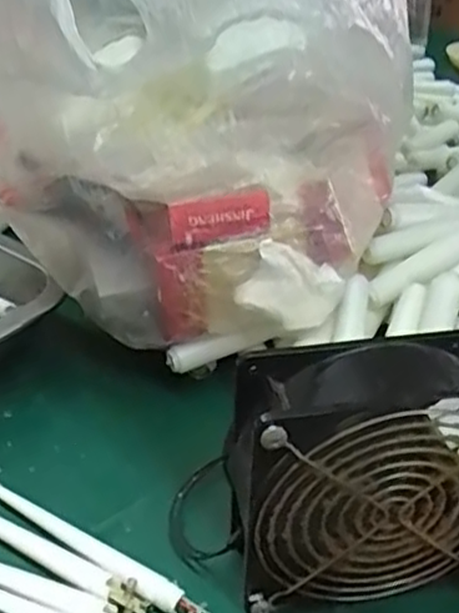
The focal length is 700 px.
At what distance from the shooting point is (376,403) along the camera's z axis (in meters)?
0.252

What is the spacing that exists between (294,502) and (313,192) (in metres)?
0.174

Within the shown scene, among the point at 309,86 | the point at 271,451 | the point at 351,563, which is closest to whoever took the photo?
the point at 271,451

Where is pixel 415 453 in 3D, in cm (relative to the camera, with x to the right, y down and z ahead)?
(7.1, 5.6, 26.7)

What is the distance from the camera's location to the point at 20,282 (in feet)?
1.563

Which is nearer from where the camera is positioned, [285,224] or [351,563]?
[351,563]

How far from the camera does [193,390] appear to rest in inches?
16.32

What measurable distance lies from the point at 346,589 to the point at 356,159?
0.224 meters

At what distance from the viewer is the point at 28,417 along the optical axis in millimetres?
409

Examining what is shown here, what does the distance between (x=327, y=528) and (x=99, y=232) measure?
0.655 ft

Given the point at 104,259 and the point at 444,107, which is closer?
the point at 104,259

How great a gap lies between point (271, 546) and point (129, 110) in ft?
0.717

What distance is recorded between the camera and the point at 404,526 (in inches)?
11.49

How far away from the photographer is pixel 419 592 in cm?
31.9

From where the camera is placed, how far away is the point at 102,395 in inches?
16.35

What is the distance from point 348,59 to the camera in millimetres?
350

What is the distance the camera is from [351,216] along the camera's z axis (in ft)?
1.296

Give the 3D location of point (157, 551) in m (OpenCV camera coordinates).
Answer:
(-0.034, 0.118, 0.347)

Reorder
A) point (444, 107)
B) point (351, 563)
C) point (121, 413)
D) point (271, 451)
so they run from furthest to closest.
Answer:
point (444, 107)
point (121, 413)
point (351, 563)
point (271, 451)

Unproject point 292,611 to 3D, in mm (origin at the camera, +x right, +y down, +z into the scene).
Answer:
(28, 134, 317)

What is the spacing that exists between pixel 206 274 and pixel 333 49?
131 mm

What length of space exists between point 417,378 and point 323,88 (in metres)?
0.174
